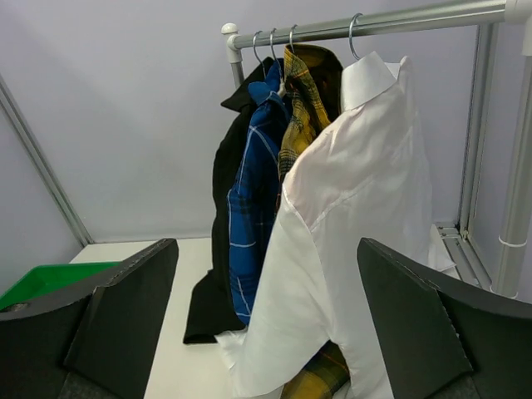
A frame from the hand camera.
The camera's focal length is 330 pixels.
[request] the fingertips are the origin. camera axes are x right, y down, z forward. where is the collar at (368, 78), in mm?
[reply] (111, -156, 207)
